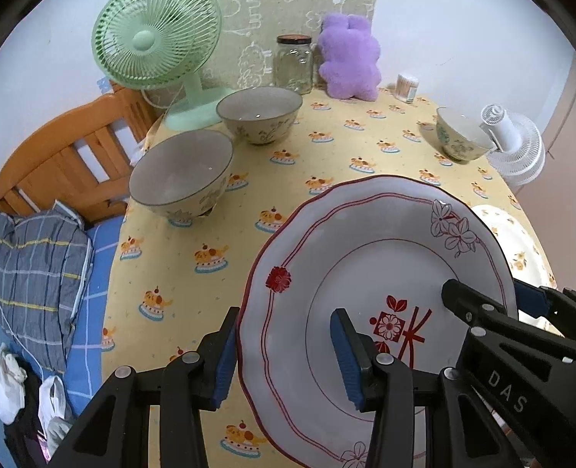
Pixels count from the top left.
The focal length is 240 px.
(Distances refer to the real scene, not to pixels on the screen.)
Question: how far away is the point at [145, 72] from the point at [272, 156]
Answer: The distance is about 0.251 m.

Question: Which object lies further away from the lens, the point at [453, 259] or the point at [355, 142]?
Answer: The point at [355, 142] sits farther back.

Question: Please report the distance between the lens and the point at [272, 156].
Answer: It's 0.333 m away.

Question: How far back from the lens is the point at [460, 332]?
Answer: It's about 0.113 m away.

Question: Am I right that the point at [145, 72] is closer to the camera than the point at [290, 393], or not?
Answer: No

